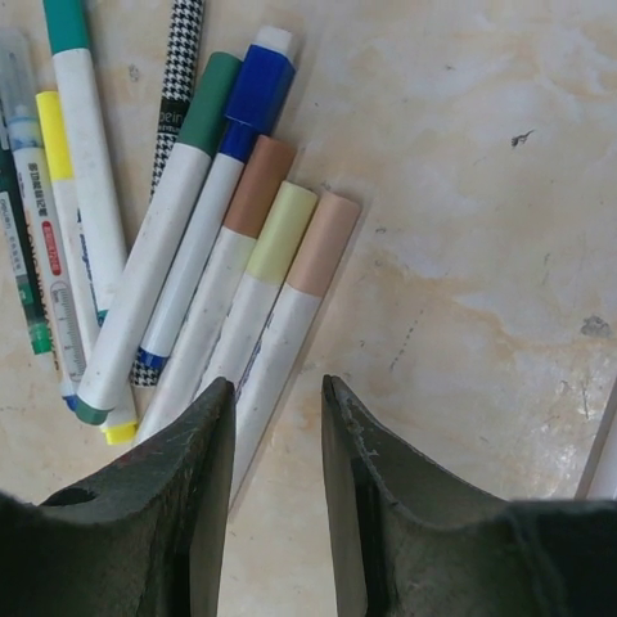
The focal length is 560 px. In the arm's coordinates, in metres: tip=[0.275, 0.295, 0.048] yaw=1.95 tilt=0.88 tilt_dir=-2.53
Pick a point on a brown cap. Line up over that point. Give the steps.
Brown cap: pixel (271, 154)
Going straight down, the gripper lands at: (307, 373)
Gap right in the image ~ -0.009 m
Gap up in the image ~ 0.069 m
Image right, in the arm's axes = (cos(yaw), sin(yaw)) = (cos(1.95), sin(1.95)) = (-0.370, 0.929)
Image up, in the arm's axes = (-sin(yaw), cos(yaw)) = (-0.929, -0.370)
Move = gap right * image right + gap up * image up = -0.009 * (-0.370, 0.929) + 0.069 * (-0.929, -0.370) = (-0.061, -0.034) m
Goal = tip + move = (0.275, 0.295) + (-0.061, -0.034) = (0.214, 0.261) m
Distance to move = sqrt((-0.061)**2 + (-0.034)**2) = 0.070 m
Lined up before moving (within 0.02 m)? 0.070 >= 0.02, so no
